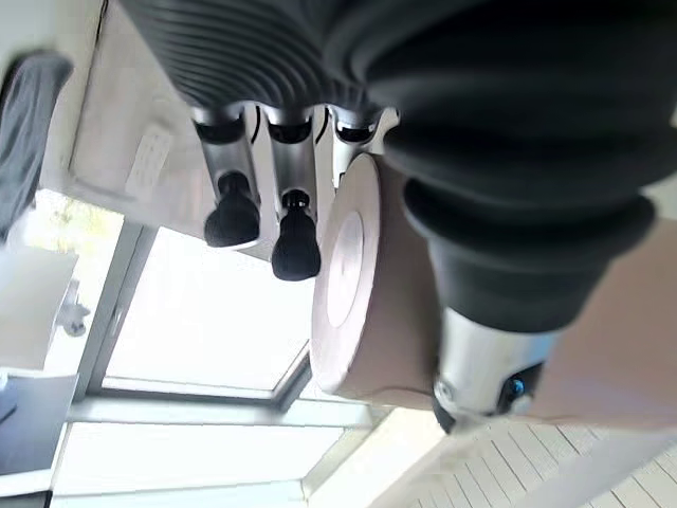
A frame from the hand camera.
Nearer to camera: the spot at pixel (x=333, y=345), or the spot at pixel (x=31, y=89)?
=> The spot at pixel (x=333, y=345).
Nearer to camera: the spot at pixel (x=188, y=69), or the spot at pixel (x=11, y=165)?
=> The spot at pixel (x=188, y=69).
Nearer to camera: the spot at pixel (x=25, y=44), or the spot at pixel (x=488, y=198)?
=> The spot at pixel (x=488, y=198).
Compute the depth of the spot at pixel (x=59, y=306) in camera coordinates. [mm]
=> 817 mm.
